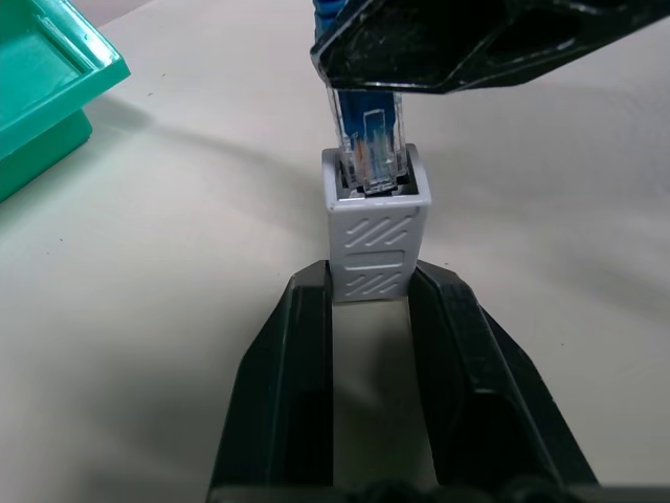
the spot at column 460, row 323 range from camera: 7cm
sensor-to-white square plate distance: not found
